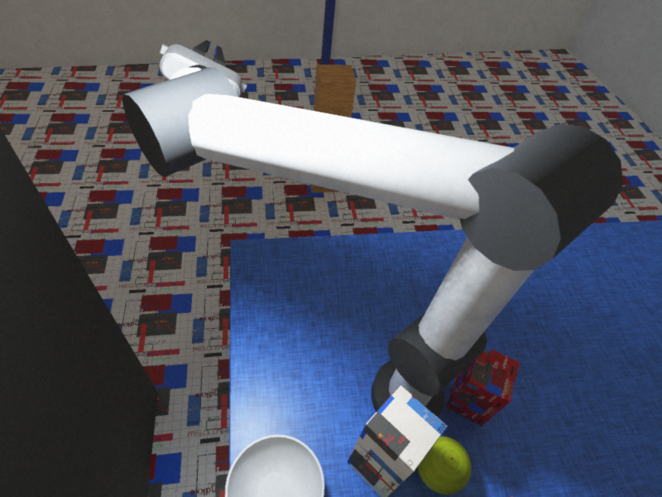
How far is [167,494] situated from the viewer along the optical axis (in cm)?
134.4

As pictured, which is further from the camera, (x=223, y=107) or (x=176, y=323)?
(x=176, y=323)

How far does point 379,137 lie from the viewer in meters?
0.38

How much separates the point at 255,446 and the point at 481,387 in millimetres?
342

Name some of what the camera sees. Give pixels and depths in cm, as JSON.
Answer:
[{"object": "box", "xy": [484, 387], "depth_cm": 65.2}]

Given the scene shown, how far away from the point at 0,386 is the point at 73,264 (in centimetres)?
31.5

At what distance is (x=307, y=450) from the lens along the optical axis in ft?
2.11

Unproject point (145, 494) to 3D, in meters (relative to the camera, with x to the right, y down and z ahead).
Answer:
(-0.551, 0.730, 1.315)

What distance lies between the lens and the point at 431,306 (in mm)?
526

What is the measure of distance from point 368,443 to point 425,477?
14.1 cm

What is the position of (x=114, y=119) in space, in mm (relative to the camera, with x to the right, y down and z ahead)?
(-1173, -698, 2404)

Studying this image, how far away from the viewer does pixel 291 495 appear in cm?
64.3

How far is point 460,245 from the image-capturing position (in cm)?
97.4

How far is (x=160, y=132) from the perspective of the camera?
429mm

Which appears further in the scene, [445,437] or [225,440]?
[225,440]

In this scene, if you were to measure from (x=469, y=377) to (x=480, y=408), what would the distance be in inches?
2.77

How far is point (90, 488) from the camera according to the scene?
928 millimetres

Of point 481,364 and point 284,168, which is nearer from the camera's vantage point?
point 284,168
